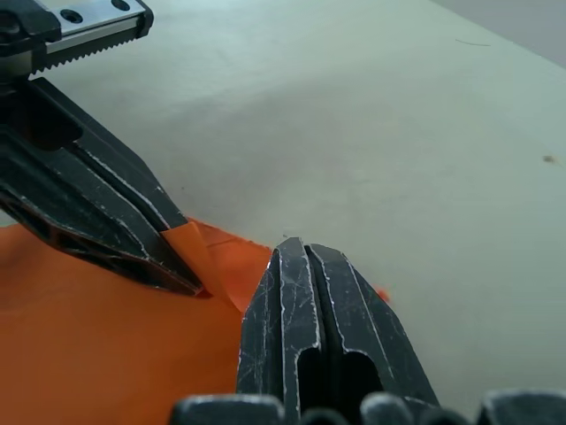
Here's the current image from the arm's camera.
- So which is further, the surface at column 96, row 50 or the surface at column 232, row 78?
= surface at column 232, row 78
- ok so the surface at column 325, row 254 and the surface at column 262, row 65, which one is further away from the camera in this shot
= surface at column 262, row 65
- What's the distance to the surface at column 150, row 273 from the camera position in cm? No need to be exact. Just the number.
= 10
- distance camera the surface at column 95, row 222
Report lengths in cm. No need to be exact. Just the number.
= 10
- Quick one: depth of the surface at column 104, row 17 in cm? No need to be exact. Just the number.
= 11
